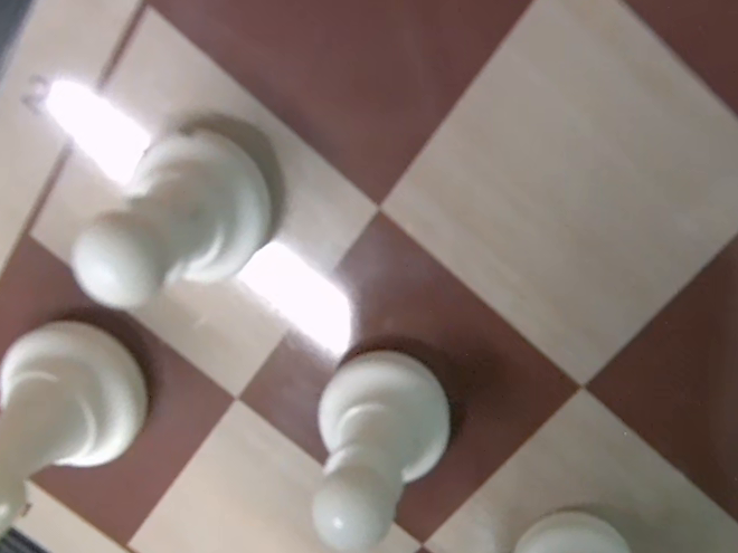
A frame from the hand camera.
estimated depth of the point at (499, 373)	9.0 centimeters
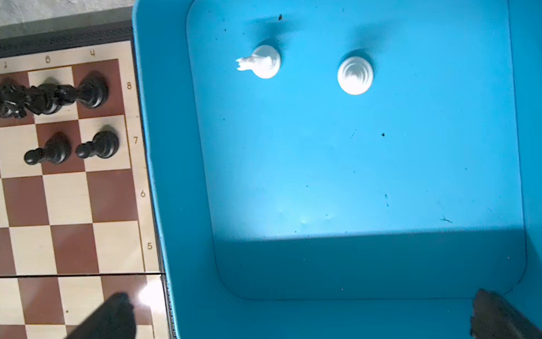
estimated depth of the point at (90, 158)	24.5 centimeters
